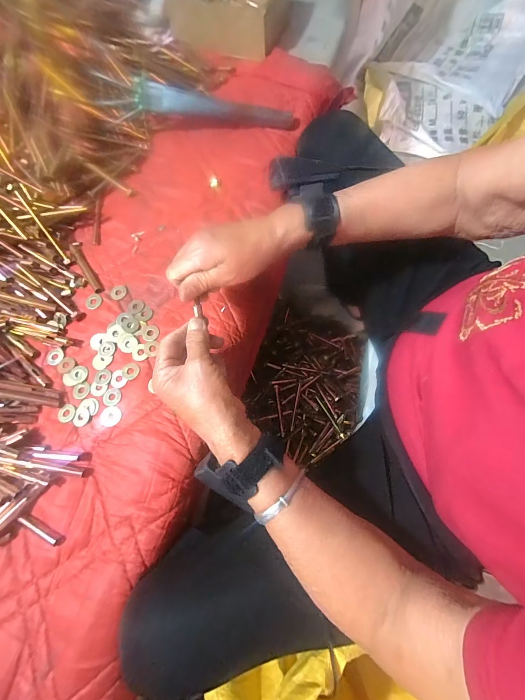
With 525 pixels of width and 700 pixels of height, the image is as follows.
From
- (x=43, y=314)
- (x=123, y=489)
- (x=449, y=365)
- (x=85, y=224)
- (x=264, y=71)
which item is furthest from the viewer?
(x=264, y=71)

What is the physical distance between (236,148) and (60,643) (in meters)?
0.640

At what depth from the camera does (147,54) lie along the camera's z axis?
21.14 inches

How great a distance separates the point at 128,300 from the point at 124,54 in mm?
424

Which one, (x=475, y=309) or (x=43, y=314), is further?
(x=43, y=314)

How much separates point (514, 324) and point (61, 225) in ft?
1.842

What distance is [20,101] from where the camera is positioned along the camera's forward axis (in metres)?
0.461

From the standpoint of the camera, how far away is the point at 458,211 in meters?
0.320

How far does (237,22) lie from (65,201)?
43.1 cm

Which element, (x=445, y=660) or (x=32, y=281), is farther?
(x=32, y=281)

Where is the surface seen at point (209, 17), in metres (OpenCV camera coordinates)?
(-0.091, -0.567, 0.542)

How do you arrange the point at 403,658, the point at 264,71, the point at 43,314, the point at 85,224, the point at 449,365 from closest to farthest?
the point at 403,658, the point at 449,365, the point at 43,314, the point at 85,224, the point at 264,71

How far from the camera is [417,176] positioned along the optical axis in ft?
1.002

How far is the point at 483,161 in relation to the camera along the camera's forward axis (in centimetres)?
28.2

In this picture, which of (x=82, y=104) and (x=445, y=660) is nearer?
(x=445, y=660)

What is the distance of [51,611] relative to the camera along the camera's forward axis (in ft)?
1.024

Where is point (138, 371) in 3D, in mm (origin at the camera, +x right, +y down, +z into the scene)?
(-152, 27, 388)

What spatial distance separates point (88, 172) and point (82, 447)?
1.306 feet

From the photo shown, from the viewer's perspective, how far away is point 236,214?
1.513 feet

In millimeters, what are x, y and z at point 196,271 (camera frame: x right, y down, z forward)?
(-63, -75, 307)

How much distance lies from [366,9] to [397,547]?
126.5 centimetres

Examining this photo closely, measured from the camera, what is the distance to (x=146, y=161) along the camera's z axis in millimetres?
505

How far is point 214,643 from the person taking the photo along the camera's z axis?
0.900 feet
